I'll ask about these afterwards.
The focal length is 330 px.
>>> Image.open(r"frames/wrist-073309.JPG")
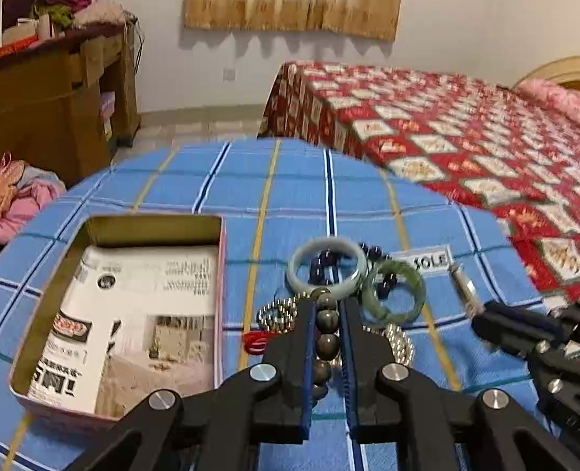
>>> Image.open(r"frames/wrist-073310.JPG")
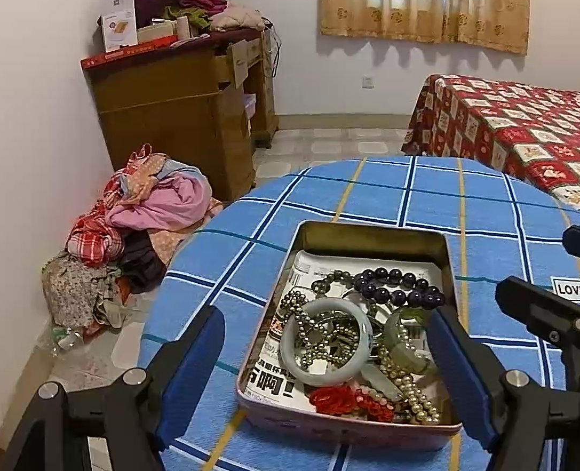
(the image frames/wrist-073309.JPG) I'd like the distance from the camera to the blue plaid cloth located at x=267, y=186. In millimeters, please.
I'd estimate 417 mm.
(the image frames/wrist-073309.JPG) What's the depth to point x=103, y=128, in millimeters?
I'd estimate 1260 mm.
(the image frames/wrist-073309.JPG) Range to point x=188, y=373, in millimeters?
220 mm from the camera.
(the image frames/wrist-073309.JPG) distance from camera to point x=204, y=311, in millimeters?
Somewhere near 268 mm.
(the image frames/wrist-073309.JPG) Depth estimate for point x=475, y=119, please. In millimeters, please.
Roughly 854 mm from the viewpoint.
